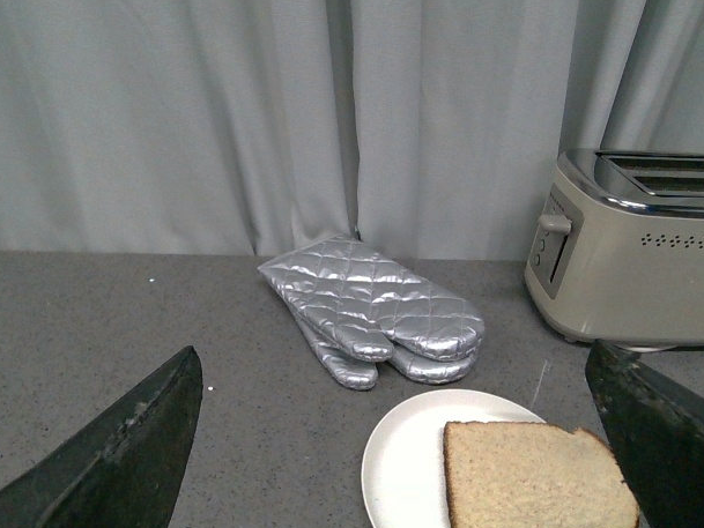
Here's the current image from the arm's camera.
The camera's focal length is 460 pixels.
the surface at 482,347 to the surface at 372,414 depth separation: 8.9 centimeters.
the surface at 242,22 to the surface at 511,421 depth separation: 9.1 centimeters.
viewer distance to the surface at 124,388: 45.5 centimeters.
the surface at 2,157 distance from lens: 60.1 centimeters.
